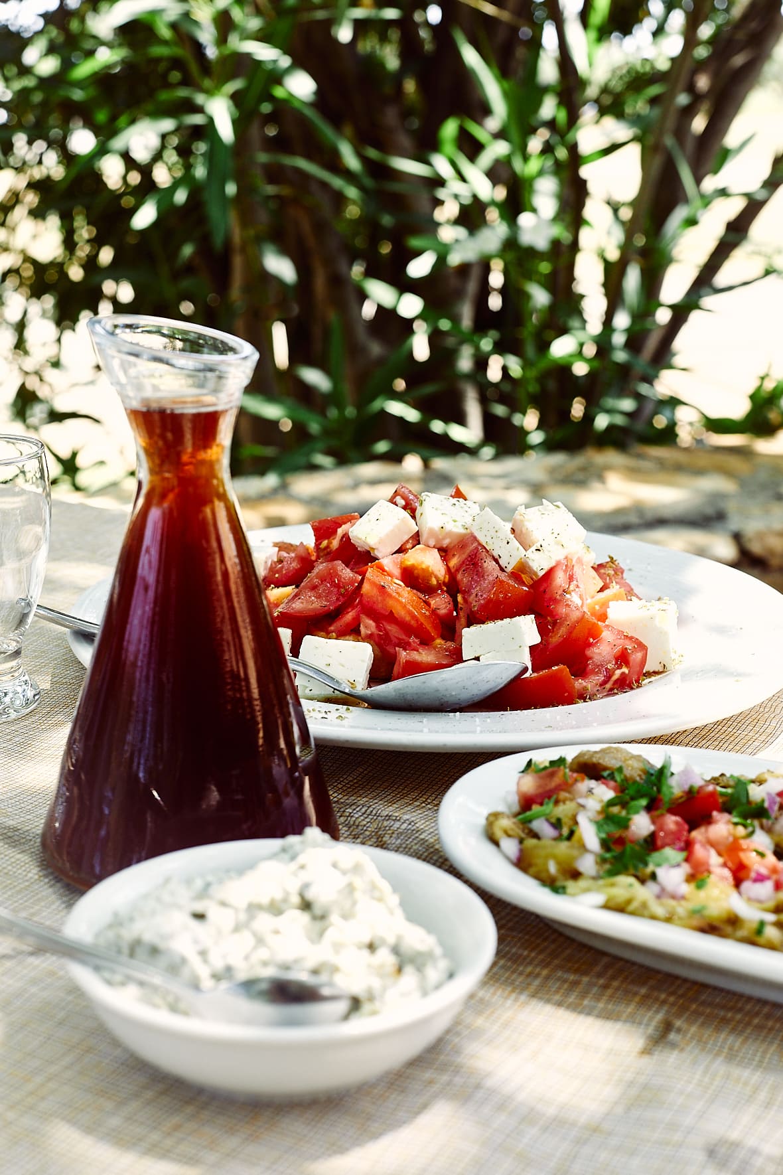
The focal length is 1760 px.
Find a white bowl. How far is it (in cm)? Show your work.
Pixel: (289, 1045)
Edges: (88, 996), (486, 970)
Apparent span = sqrt((486 - 88)^2 + (996 - 970)^2) = 399 px
Real span: about 11.4 cm
Distance = focal length * real span / apparent span = 1760 * 11.4 / 399 = 50.3 cm
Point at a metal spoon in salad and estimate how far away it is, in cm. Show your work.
Pixel: (389, 692)
Edges: (36, 611), (526, 671)
Apparent span = sqrt((526 - 36)^2 + (671 - 611)^2) = 494 px
Real span: about 20.1 cm
Distance = focal length * real span / apparent span = 1760 * 20.1 / 494 = 71.6 cm
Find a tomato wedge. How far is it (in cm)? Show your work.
Pixel: (535, 691)
Edges: (482, 703), (573, 683)
Apparent span = sqrt((573 - 482)^2 + (703 - 683)^2) = 93 px
Real span: about 4.0 cm
Distance = focal length * real span / apparent span = 1760 * 4.0 / 93 = 75.7 cm
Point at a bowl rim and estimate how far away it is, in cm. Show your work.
Pixel: (289, 1031)
Edges: (67, 965), (490, 965)
Apparent span = 490 - 67 = 423 px
Real span: about 11.9 cm
Distance = focal length * real span / apparent span = 1760 * 11.9 / 423 = 49.5 cm
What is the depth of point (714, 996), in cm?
57.5
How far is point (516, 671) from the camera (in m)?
0.716
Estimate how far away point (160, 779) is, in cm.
58.5
